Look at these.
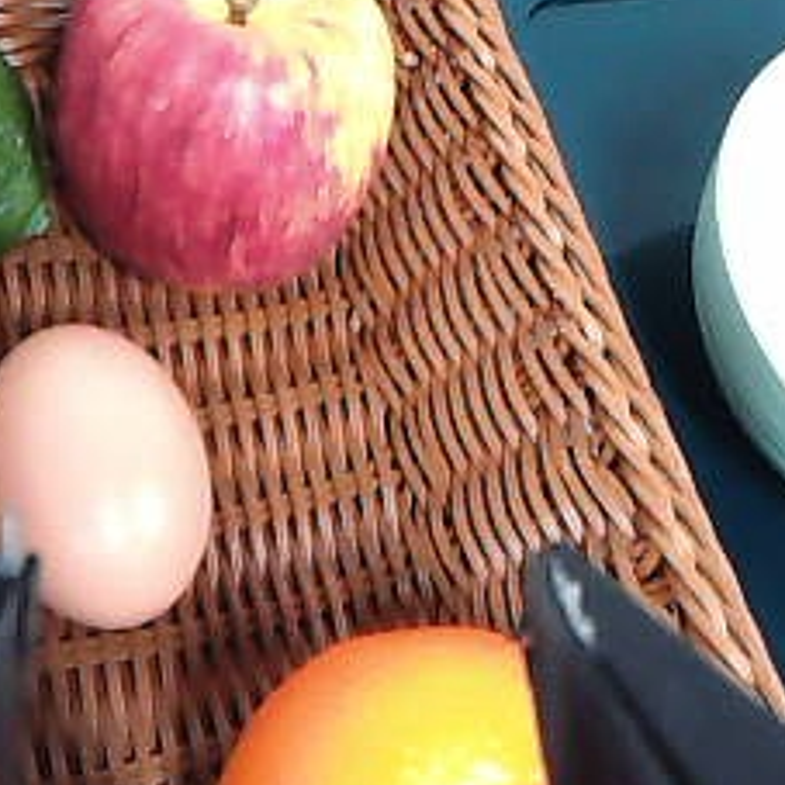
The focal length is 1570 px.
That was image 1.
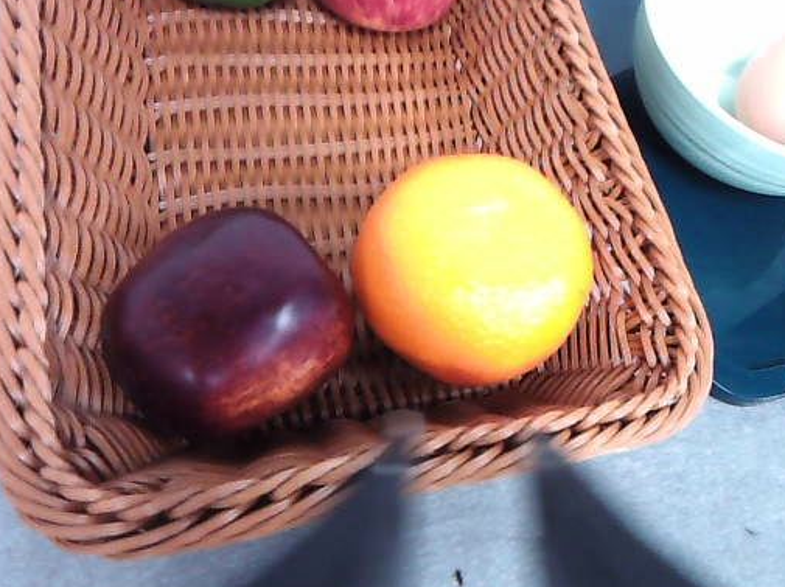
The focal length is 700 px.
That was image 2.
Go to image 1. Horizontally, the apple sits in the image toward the left.
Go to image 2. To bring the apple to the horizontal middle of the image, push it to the right.
